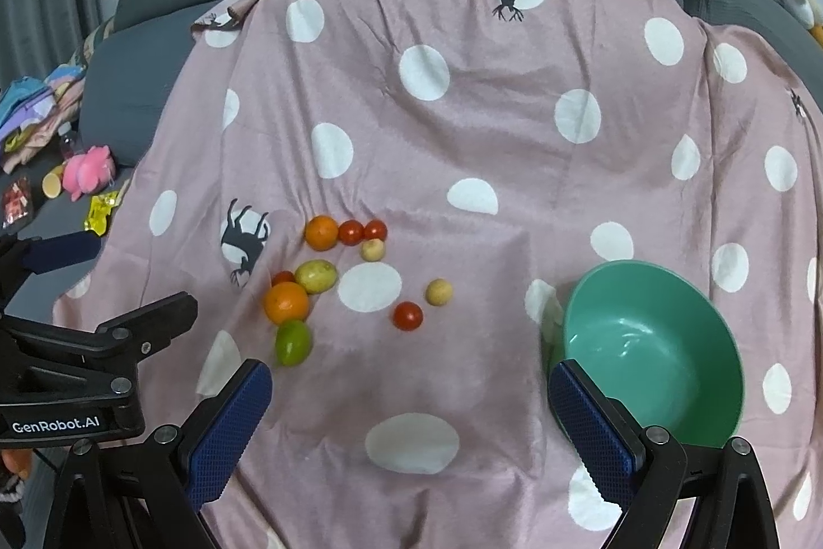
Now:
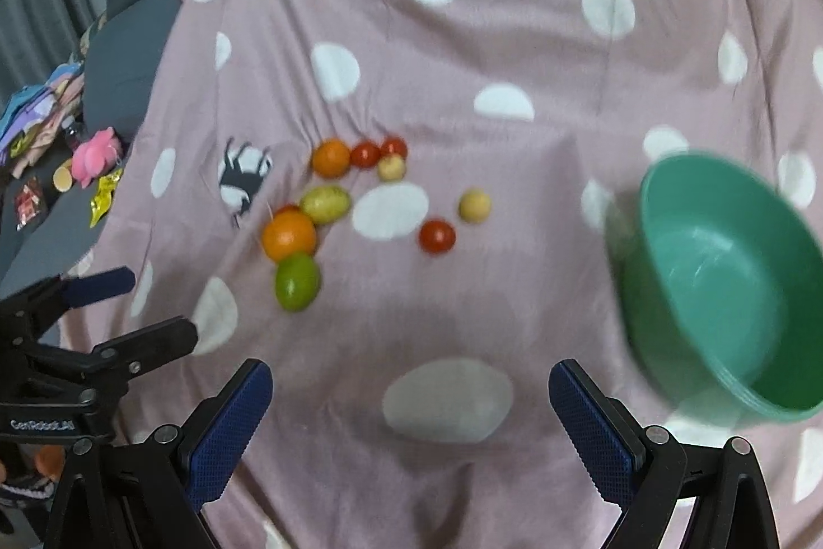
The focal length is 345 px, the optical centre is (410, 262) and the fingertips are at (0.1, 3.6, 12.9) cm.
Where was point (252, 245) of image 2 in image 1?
[253, 305]
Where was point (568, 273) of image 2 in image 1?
[507, 354]
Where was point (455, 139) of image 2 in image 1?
[428, 228]
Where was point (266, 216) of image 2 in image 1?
[265, 280]
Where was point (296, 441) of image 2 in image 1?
[295, 469]
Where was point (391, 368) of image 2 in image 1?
[368, 418]
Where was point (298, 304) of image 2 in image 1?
[294, 361]
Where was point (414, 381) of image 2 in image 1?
[386, 429]
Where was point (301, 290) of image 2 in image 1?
[297, 350]
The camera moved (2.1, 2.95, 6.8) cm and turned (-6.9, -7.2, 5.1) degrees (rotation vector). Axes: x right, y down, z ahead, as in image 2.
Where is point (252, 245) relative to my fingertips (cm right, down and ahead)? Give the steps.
Match in image 1: (253, 305)
Lens distortion: small
Without the rotation = (253, 305) rotated by (6.9, 7.2, -5.1) degrees = (306, 273)
Disparity in x = 306 - 252 = 54 px
Pixels from centre = 306 - 410 = -104 px
Depth = (focal length * move right - pixels from centre * move ahead) / disparity = (345 * 2.1 - (-104) * 6.8) / 54 = (724.5 - (-707.2)) / 54 = 1431.7 / 54 = 26.5 cm
Right of the camera: about -13.1 cm
Down from the camera: about -1.4 cm
Offset = (right, down, depth) - fingertips = (-13.1, -1.4, 26.5) - (0.1, 3.6, 12.9) = (-13.2, -5.0, 13.6) cm
Between the fingers? no
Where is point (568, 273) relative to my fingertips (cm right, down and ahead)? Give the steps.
Match in image 1: (507, 354)
Lens distortion: too large to triangulate
Depth by eye: about 21.2 cm
Right of the camera: about 10.5 cm
Down from the camera: about 0.7 cm
Offset = (right, down, depth) - fingertips = (10.5, 0.7, 21.2) - (0.1, 3.6, 12.9) = (10.4, -2.9, 8.3) cm
Between the fingers? no
